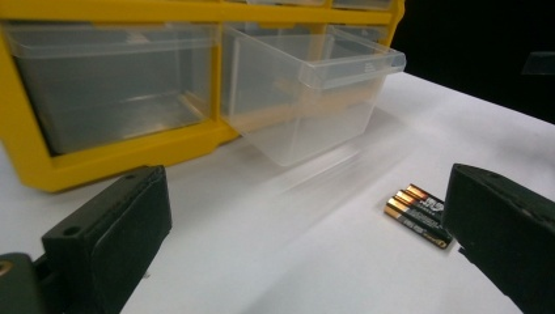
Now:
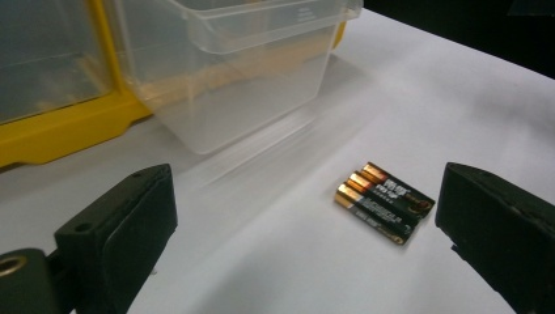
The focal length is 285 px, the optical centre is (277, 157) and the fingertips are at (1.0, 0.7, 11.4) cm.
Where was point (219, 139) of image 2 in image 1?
[296, 155]
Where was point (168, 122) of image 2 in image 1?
[255, 142]
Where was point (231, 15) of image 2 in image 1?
[327, 65]
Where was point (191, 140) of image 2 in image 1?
[275, 155]
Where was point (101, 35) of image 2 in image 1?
[211, 78]
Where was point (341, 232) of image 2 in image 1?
[391, 236]
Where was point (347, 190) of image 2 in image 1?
[395, 202]
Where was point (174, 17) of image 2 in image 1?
[288, 65]
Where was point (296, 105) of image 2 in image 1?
[347, 138]
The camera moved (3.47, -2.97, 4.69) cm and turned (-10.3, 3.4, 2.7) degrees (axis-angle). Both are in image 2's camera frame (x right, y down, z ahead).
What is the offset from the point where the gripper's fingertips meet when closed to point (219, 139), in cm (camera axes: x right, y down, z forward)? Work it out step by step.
Match in image 1: (296, 155)
Lens distortion: small
With the camera's turn undone = (296, 155) rotated by (10.3, -3.4, -2.7) degrees = (278, 103)
Disparity in x = 278 - 219 = 59 px
Pixels from centre = 278 - 277 = 1 px
Depth = (focal length * move right - pixels from centre * move ahead) / disparity = (285 * 3.47 - 1 * 4.69) / 59 = (988.95 - 4.69) / 59 = 984.26 / 59 = 16.7 cm
Right of the camera = (x - centre x) * depth / focal length = (219 - 277) * 16.7 / 285 = -3.4 cm
Down from the camera = (y - centre y) * depth / focal length = (139 - 157) * 16.7 / 285 = -1.1 cm
From the fingertips = (right, down, depth) - fingertips = (-3.4, -1.1, 16.7) - (1.0, 0.7, 11.4) = (-4.4, -1.8, 5.3) cm
Would closing now pinch that exact spot? no
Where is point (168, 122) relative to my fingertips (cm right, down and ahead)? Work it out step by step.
Match in image 1: (255, 142)
Lens distortion: small
With the camera's turn undone = (255, 142) rotated by (10.3, -3.4, -2.7) degrees = (235, 91)
Disparity in x = 235 - 168 = 67 px
Pixels from centre = 235 - 277 = -42 px
Depth = (focal length * move right - pixels from centre * move ahead) / disparity = (285 * 3.47 - (-42) * 4.69) / 67 = (988.95 - (-196.98)) / 67 = 1185.93 / 67 = 17.7 cm
Right of the camera = (x - centre x) * depth / focal length = (168 - 277) * 17.7 / 285 = -6.8 cm
Down from the camera = (y - centre y) * depth / focal length = (122 - 157) * 17.7 / 285 = -2.2 cm
From the fingertips = (right, down, depth) - fingertips = (-6.8, -2.2, 17.7) - (1.0, 0.7, 11.4) = (-7.8, -2.9, 6.3) cm
Would closing now pinch that exact spot? no
